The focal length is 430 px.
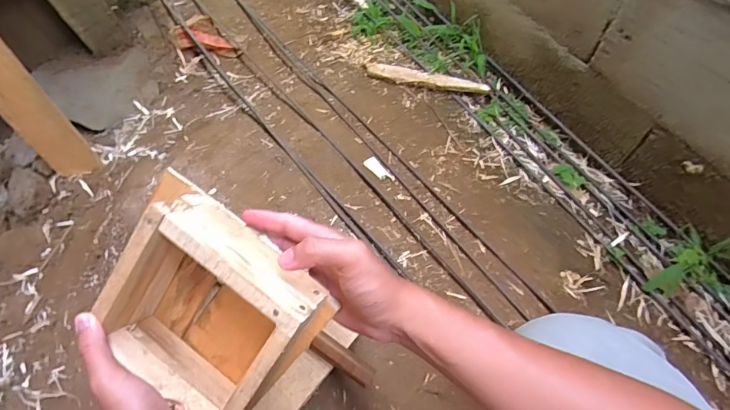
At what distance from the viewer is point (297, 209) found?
780 mm

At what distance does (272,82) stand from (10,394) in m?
0.782

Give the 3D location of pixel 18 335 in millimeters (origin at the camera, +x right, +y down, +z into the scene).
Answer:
(-625, 235, 771)

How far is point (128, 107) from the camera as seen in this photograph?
3.164 feet

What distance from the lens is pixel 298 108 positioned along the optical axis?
0.951 metres

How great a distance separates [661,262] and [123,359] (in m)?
0.826

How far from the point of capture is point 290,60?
107.1 centimetres

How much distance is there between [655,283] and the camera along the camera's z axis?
2.405 feet

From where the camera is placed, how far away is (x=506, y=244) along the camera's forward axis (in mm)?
781

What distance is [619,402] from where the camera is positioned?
10.75 inches

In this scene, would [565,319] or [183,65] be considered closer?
[565,319]

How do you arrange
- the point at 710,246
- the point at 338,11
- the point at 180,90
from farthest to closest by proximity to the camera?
the point at 338,11 → the point at 180,90 → the point at 710,246

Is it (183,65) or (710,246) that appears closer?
(710,246)

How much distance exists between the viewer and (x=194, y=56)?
1053mm

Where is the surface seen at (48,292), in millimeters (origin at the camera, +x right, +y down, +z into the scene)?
(-595, 165, 804)

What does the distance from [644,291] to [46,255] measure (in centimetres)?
110.3

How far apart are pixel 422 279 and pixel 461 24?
0.606m

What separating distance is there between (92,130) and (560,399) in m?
1.019

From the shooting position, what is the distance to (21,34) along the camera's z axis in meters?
0.937

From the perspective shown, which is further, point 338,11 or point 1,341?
point 338,11

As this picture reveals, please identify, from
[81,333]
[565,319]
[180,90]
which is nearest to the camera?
[81,333]

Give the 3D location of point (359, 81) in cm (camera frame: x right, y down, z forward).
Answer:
(-1.4, -29.9, 103.1)

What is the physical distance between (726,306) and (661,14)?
481mm
